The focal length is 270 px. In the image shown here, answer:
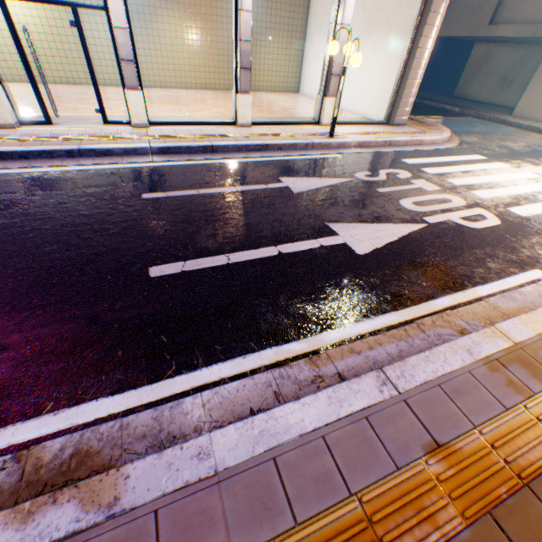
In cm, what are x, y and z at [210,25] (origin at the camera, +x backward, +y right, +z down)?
(-1205, -269, -1091)

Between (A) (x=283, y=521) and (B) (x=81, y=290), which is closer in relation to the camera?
(A) (x=283, y=521)

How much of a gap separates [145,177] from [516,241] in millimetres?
6639

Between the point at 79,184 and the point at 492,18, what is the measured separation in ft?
73.2

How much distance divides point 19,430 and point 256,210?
3.74m

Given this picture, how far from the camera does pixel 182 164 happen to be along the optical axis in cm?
596

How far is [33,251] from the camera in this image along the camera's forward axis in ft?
10.8

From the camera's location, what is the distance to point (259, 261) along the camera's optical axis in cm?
350

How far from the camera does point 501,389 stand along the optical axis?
212cm

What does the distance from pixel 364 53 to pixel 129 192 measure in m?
10.9

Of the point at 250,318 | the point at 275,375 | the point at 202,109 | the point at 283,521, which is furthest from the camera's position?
the point at 202,109

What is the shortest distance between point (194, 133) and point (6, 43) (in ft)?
32.2

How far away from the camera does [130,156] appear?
6.03 m

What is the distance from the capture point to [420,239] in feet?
13.9

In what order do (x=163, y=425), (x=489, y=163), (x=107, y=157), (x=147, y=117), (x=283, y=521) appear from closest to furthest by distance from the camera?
(x=283, y=521)
(x=163, y=425)
(x=107, y=157)
(x=147, y=117)
(x=489, y=163)

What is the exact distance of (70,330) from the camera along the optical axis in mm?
2479

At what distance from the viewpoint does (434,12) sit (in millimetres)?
8094

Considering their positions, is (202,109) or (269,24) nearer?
(202,109)

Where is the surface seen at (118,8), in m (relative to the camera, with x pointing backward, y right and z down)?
(-5.79, -3.25, -5.60)

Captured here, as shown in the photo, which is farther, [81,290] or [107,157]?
[107,157]

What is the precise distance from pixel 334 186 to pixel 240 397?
4745 millimetres

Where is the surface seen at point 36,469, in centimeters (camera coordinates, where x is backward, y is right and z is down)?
(-168, -145, 123)

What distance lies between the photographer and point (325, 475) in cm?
160
